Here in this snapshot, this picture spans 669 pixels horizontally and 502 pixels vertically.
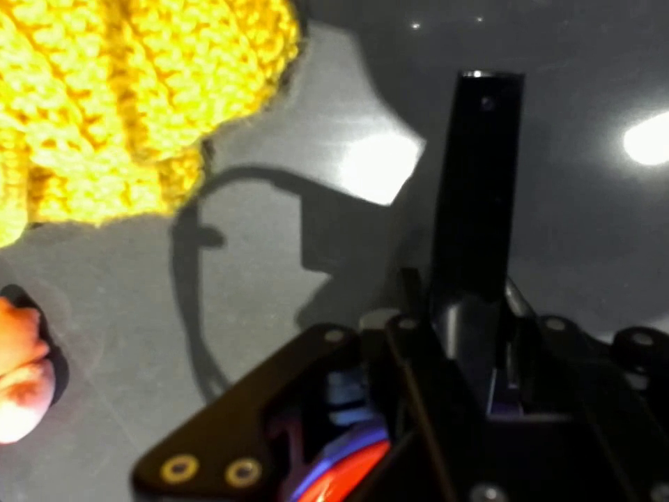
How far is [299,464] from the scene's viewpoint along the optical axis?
10.6 centimetres

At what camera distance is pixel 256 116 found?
0.191m

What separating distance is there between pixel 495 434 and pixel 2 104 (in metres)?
0.165

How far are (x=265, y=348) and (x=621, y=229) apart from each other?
0.484ft

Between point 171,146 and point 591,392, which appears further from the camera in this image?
point 171,146

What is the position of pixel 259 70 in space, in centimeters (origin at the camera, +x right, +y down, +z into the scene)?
(-2.3, -5.6, 16.1)

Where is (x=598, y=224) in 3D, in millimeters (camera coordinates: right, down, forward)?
(98, -10, 184)

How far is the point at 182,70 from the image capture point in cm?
15.7

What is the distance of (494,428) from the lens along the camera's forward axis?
8.5 cm

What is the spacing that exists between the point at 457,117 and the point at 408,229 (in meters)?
0.064

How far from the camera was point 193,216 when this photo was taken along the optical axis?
0.675 feet

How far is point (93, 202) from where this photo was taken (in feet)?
0.616

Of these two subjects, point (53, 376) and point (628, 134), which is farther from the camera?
point (53, 376)

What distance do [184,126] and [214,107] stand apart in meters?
0.011

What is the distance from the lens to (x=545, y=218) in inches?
7.34

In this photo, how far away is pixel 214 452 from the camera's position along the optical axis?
85mm

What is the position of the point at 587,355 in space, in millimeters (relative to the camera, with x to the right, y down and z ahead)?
(56, 23, 110)

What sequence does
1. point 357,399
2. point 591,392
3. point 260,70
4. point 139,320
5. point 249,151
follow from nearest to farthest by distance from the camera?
point 591,392
point 357,399
point 260,70
point 249,151
point 139,320

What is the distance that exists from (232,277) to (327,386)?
0.109 m

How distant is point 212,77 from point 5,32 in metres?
0.056

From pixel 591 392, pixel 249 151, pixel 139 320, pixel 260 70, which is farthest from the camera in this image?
pixel 139 320

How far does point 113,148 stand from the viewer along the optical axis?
165mm

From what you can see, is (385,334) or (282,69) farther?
(282,69)
